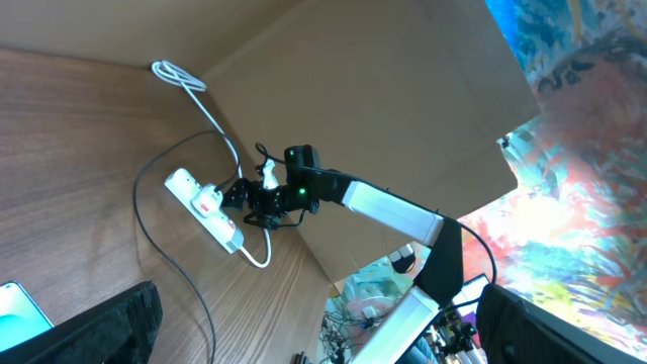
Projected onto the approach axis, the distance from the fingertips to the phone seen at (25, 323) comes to 16.1 cm.
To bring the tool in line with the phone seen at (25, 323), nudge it left.
